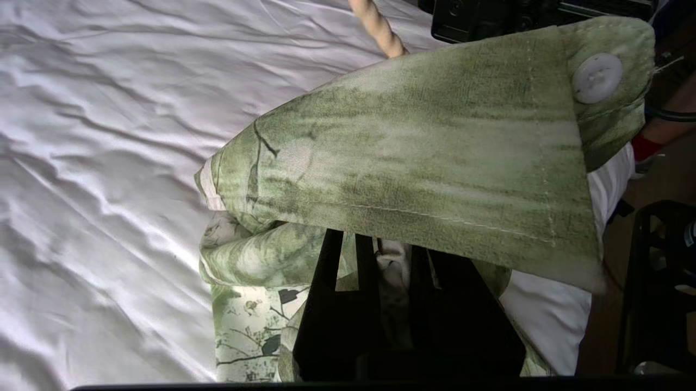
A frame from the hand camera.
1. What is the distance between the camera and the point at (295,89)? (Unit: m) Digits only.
0.446
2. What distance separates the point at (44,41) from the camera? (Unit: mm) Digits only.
428
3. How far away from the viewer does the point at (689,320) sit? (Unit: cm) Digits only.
36.7
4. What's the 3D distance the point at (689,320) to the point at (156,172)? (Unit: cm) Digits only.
58.1
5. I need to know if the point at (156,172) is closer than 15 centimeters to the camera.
No.
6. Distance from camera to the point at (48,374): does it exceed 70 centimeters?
No.
